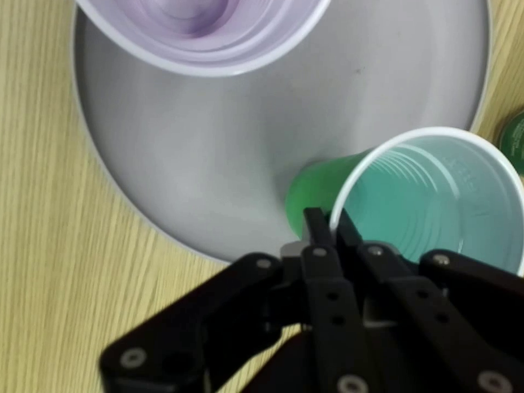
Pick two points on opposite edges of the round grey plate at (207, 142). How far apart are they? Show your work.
Actual size ≈ 26.1 cm
Edges: (91, 139), (472, 121)
Size in the image = sqrt((472 - 91)^2 + (139 - 121)^2) = 381 px
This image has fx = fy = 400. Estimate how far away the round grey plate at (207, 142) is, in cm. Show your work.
Distance from the camera = focal length * actual size / size in the image = 400 * 26.1 / 381 = 27.4 cm
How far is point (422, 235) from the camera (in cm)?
21.5
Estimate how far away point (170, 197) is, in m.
0.266
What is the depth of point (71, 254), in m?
0.270
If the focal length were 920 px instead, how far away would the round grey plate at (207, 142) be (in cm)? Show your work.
Distance from the camera = focal length * actual size / size in the image = 920 * 26.1 / 381 = 63.0 cm
